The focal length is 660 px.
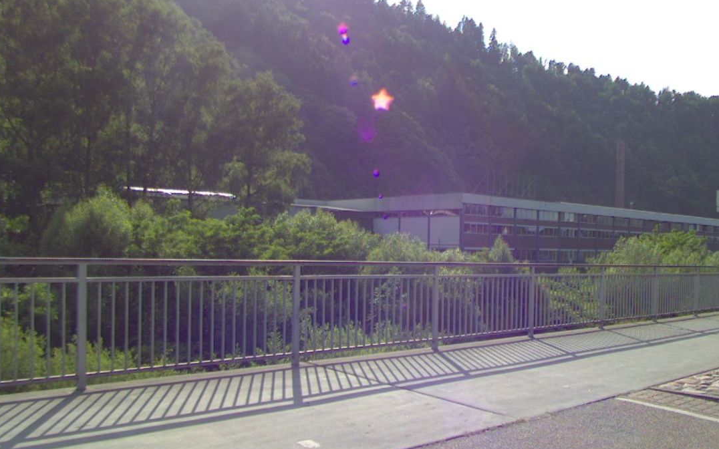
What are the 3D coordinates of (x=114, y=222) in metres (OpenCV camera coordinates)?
(-13.14, -0.09, 36.44)

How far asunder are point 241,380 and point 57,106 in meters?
37.1

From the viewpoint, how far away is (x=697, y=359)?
8.97 metres

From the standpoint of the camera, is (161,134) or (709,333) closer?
(709,333)

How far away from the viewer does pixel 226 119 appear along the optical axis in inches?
3083

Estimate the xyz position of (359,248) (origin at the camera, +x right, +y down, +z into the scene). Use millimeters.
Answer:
(11, 1714, 49520)

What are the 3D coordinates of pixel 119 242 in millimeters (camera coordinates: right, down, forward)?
(-12931, 977, 36487)

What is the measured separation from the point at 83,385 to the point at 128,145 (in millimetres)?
52567

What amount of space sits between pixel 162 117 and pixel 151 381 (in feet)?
157

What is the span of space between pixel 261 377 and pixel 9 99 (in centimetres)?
4412

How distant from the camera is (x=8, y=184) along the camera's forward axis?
61.6m

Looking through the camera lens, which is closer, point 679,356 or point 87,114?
point 679,356

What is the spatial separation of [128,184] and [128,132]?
6.35 meters

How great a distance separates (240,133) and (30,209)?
74.1 feet

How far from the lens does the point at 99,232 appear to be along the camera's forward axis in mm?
36600

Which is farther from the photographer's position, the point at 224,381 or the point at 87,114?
the point at 87,114

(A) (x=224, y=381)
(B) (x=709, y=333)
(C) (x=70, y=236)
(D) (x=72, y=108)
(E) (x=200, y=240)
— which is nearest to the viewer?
(B) (x=709, y=333)

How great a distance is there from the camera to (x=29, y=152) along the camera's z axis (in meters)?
61.1

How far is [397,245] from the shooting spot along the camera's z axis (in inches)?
1708

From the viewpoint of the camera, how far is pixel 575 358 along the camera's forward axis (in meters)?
8.73

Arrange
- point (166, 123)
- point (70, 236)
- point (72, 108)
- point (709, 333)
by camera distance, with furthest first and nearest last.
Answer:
point (166, 123) → point (72, 108) → point (70, 236) → point (709, 333)

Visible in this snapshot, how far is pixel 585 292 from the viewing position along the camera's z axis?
1207 centimetres

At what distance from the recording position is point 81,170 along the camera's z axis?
201 ft
